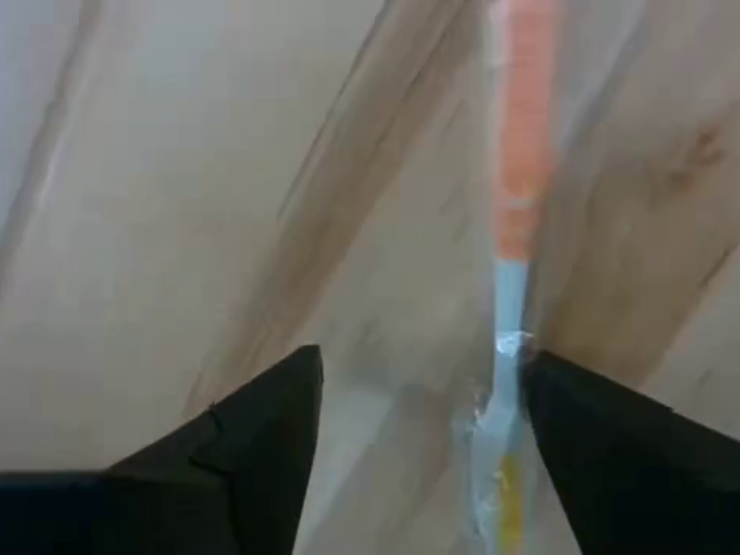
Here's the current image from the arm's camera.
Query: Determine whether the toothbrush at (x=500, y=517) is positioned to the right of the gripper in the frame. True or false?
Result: true
